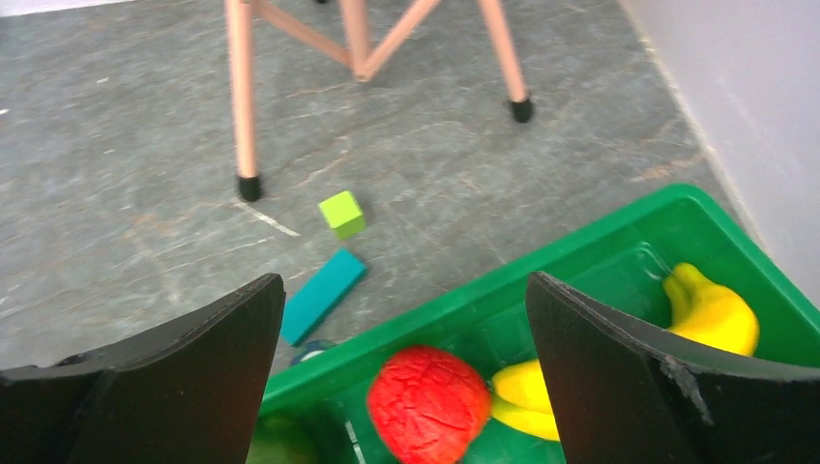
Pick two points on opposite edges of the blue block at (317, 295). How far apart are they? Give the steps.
Real span ≈ 2.6 cm
Opposite edges: (306, 284), (331, 309)
Span in pixels = √((331 − 306)² + (309 − 284)²) = 35 px
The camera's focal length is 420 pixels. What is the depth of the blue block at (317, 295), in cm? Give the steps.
Depth = focal length × real span / span in pixels = 420 × 2.6 / 35 = 31.2 cm
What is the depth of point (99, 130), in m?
0.391
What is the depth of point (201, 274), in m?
0.321
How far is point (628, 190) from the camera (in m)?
0.334
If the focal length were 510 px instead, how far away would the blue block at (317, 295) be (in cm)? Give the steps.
Depth = focal length × real span / span in pixels = 510 × 2.6 / 35 = 37.9 cm
